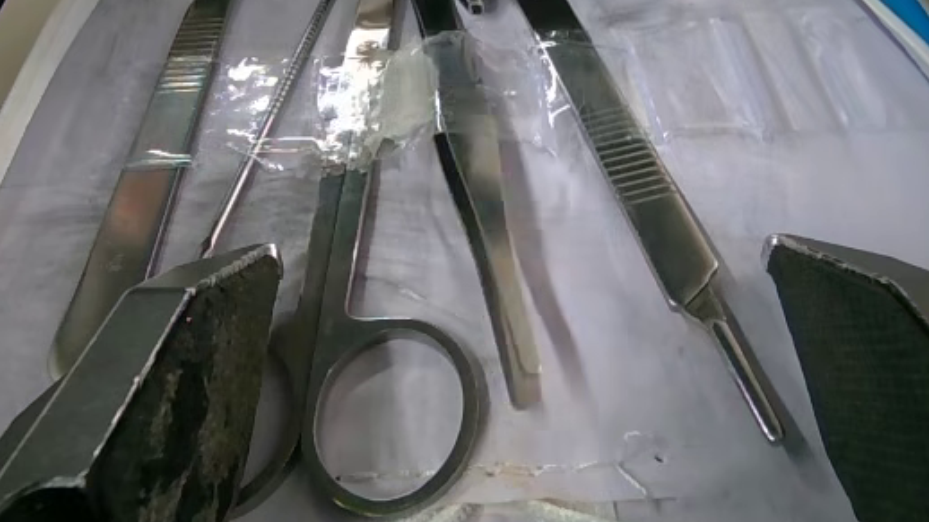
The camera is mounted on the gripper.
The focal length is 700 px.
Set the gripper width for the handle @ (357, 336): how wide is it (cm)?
2.3
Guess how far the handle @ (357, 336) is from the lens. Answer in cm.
9.9
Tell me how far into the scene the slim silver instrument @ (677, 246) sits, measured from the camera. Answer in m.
0.101
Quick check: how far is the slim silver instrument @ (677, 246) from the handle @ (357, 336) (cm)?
4.8
